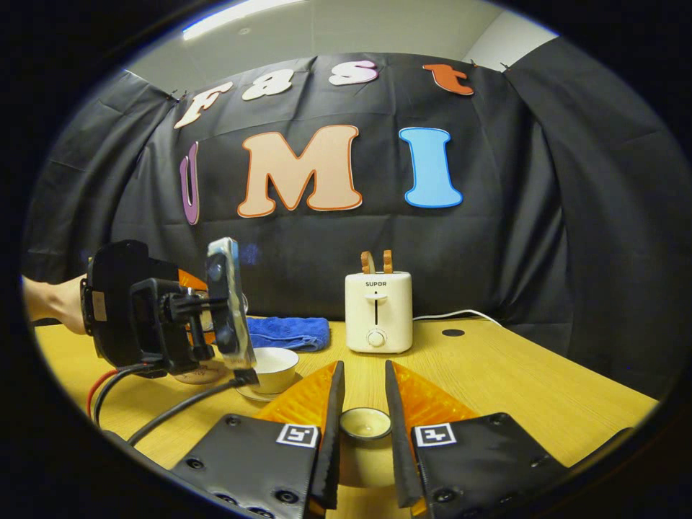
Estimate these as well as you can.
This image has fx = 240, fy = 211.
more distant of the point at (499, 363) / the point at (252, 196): the point at (252, 196)
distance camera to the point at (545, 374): 7.9 in
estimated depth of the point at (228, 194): 26.1 in
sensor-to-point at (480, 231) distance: 22.2 in
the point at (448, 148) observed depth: 22.8 in
